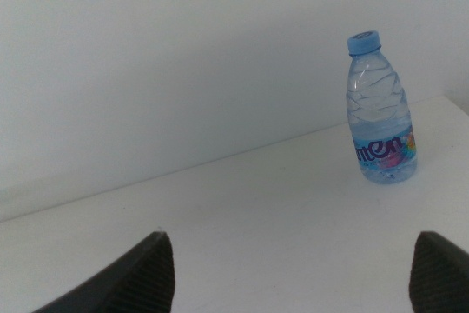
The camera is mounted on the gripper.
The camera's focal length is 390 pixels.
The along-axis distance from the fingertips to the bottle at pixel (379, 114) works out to 0.291 m.
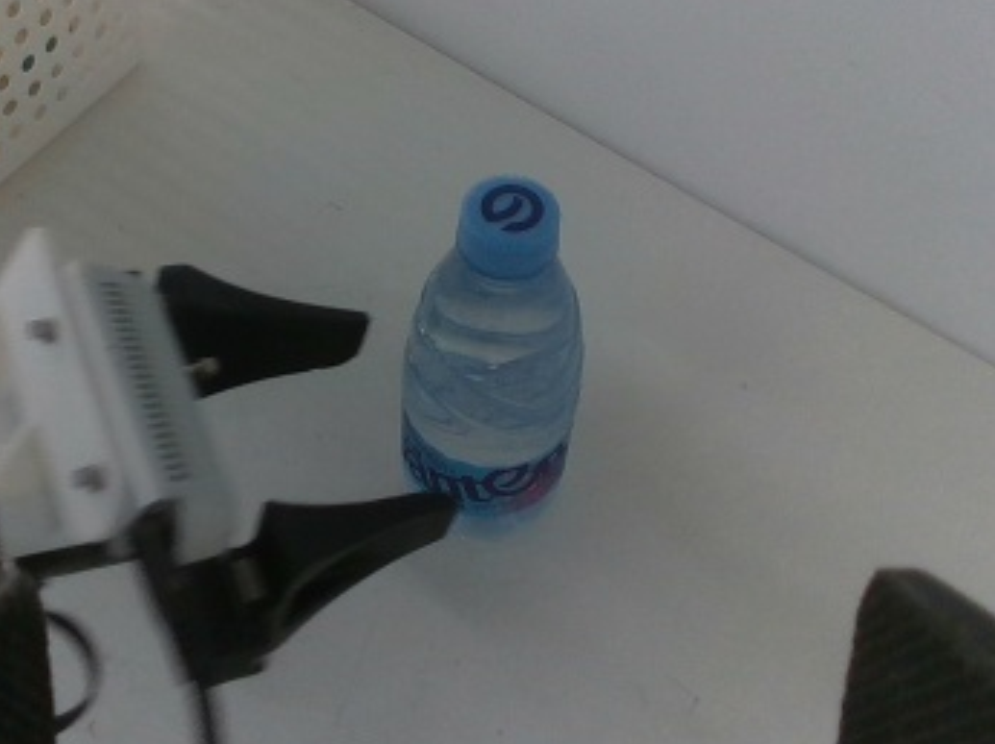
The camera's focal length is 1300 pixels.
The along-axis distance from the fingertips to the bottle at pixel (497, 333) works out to 0.287 m.
